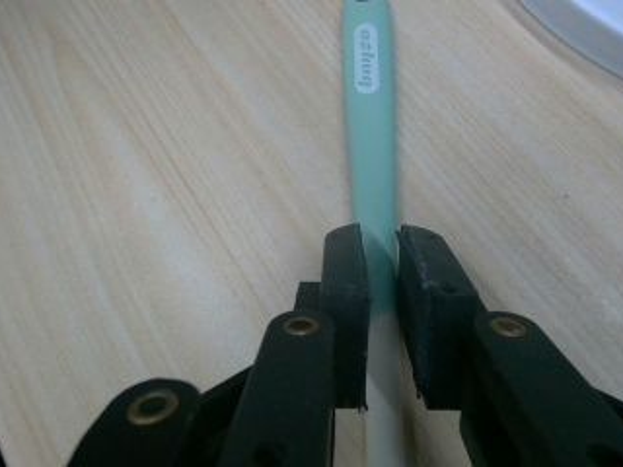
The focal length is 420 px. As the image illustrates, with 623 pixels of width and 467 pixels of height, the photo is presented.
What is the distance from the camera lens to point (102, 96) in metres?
0.145

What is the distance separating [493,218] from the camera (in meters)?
0.112

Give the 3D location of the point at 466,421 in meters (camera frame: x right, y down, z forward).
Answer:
(0.026, 0.032, 0.069)

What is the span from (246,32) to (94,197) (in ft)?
0.237

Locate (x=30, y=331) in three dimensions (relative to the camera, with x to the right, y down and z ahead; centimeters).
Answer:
(-8.0, 2.8, 12.7)

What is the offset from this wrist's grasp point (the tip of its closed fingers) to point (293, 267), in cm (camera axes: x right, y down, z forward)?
(-2.2, 0.3, 0.7)

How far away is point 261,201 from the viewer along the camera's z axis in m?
0.125

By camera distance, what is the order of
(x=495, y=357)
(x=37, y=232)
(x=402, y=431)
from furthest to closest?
1. (x=37, y=232)
2. (x=402, y=431)
3. (x=495, y=357)

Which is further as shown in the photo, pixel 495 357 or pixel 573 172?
pixel 573 172

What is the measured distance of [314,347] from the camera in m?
0.063

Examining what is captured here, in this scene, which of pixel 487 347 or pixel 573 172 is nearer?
pixel 487 347

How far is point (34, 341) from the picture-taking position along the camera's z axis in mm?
126

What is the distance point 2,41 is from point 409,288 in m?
0.170

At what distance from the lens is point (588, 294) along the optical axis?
0.336 ft

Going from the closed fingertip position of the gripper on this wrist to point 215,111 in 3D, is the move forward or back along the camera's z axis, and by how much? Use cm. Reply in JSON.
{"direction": "forward", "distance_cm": 2.5}

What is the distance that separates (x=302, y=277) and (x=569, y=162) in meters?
0.081

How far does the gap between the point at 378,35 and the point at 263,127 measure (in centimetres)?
4.5

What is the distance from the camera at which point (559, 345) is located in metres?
0.101

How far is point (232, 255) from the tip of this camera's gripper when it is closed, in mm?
41

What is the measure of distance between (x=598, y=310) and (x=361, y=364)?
2.76 inches

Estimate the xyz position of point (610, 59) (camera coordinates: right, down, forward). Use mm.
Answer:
(85, -50, 113)

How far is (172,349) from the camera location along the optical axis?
0.387 ft

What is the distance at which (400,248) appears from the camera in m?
0.089

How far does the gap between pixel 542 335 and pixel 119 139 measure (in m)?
0.131

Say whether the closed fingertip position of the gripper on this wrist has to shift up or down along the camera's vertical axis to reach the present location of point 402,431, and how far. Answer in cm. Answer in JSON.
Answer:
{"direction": "down", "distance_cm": 4.2}

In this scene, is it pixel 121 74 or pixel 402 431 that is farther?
pixel 121 74

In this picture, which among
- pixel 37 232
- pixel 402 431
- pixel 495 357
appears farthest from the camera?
pixel 37 232
